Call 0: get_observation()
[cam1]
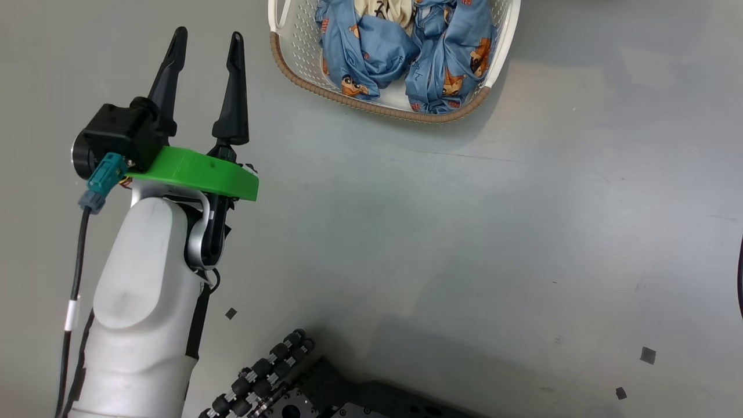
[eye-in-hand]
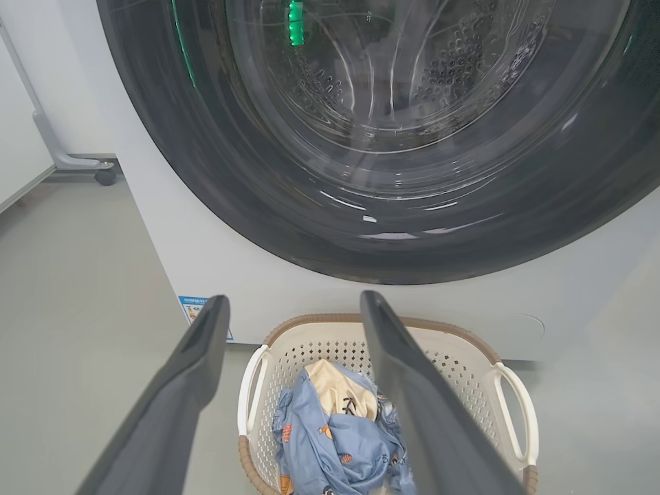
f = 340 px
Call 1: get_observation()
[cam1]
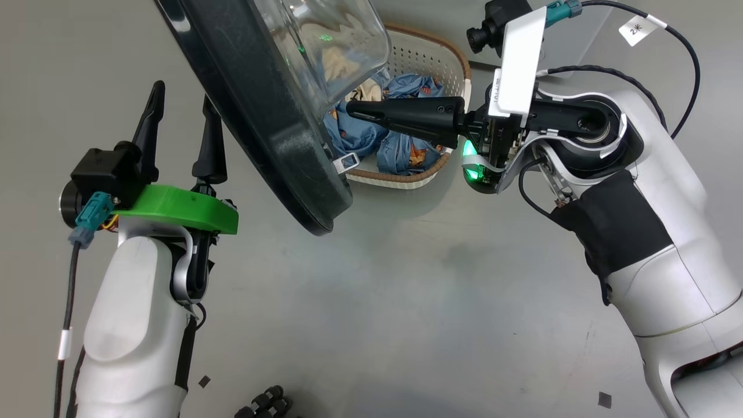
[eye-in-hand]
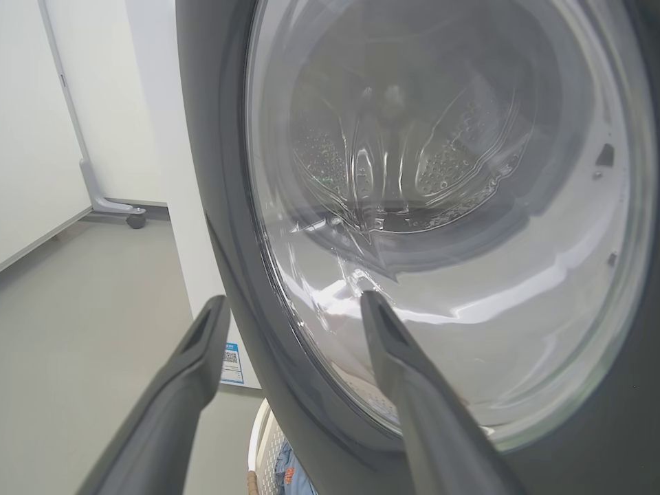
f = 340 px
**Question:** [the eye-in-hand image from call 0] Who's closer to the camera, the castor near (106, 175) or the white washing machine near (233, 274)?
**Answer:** The white washing machine

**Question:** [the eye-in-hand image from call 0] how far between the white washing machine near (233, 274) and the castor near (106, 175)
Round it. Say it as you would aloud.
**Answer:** Seventy-two centimetres

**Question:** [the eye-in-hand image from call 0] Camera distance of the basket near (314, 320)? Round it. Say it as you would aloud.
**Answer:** Forty-two centimetres

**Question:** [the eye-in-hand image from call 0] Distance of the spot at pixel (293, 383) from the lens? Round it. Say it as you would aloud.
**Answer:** Forty-three centimetres

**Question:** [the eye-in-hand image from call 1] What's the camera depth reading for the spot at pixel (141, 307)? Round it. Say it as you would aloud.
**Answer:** Sixty-eight centimetres

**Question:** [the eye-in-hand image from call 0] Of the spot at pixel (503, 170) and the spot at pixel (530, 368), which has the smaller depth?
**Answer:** The spot at pixel (503, 170)

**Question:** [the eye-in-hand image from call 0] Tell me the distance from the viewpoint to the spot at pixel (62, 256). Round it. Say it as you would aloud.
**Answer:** Sixty-six centimetres

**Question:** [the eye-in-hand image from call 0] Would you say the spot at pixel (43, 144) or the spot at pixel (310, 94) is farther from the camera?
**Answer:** The spot at pixel (43, 144)

